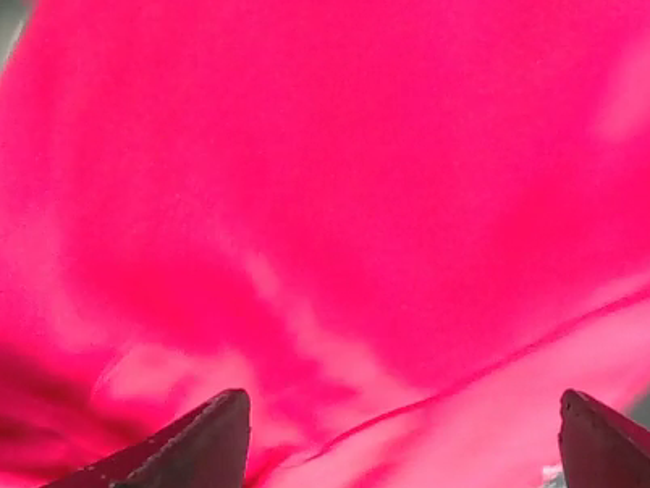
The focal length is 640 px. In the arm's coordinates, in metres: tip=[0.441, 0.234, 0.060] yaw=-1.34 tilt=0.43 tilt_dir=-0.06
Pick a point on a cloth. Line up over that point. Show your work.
Cloth: at (409, 183)
Spot straight below the gripper: (382, 327)
Offset right in the image ≈ 0.008 m
Offset up in the image ≈ 0.042 m
Image right, in the arm's axes = (cos(yaw), sin(yaw)) = (cos(-1.34), sin(-1.34)) = (0.229, -0.973)
Image up, in the arm's axes = (-sin(yaw), cos(yaw)) = (0.973, 0.229)
Move = offset right · image right + offset up · image up = 0.008 · (0.229, -0.973) + 0.042 · (0.973, 0.229) = (0.043, 0.002) m
Target = tip + move = (0.441, 0.234) + (0.043, 0.002) = (0.484, 0.236) m
Distance to move = √(0.043² + 0.002²) = 0.043 m
Lined up before moving (within 0.02 m)? 0.043 ≥ 0.02, so no
